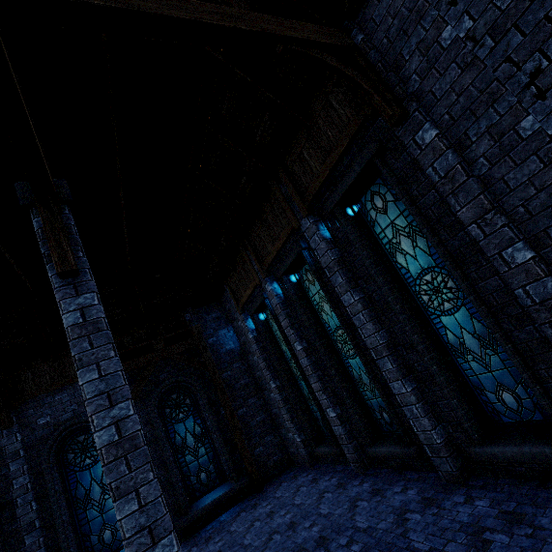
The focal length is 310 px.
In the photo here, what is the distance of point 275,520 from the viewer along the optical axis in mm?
7540

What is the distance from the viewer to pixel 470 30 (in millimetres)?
3523

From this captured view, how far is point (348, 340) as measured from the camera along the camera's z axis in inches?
296

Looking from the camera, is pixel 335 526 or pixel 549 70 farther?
pixel 335 526

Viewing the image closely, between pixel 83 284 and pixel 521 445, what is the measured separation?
672cm

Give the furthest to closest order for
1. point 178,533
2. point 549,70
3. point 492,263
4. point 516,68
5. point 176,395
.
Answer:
point 176,395 → point 178,533 → point 492,263 → point 516,68 → point 549,70

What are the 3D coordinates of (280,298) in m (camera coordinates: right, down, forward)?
(0.16, 0.68, 9.10)

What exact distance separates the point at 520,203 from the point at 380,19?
10.5ft

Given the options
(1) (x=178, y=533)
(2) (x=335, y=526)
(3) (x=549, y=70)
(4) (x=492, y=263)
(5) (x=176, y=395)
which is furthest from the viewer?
(5) (x=176, y=395)

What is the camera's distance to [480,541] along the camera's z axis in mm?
3763

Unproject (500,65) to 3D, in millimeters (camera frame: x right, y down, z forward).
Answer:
(2471, -2306, 3361)

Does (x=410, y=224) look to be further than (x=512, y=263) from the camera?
Yes

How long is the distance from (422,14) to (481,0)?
73 centimetres

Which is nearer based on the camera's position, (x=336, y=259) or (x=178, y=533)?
(x=336, y=259)

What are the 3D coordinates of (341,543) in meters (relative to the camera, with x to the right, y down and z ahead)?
(1.16, 4.68, 5.23)

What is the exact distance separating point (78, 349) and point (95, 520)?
8.66 meters

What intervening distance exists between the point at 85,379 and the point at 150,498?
166 centimetres

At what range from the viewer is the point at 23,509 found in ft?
28.4

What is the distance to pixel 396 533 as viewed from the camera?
187 inches

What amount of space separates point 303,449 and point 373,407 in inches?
163

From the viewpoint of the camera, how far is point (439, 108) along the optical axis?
158 inches

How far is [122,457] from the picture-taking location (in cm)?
378

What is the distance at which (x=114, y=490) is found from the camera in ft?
11.9
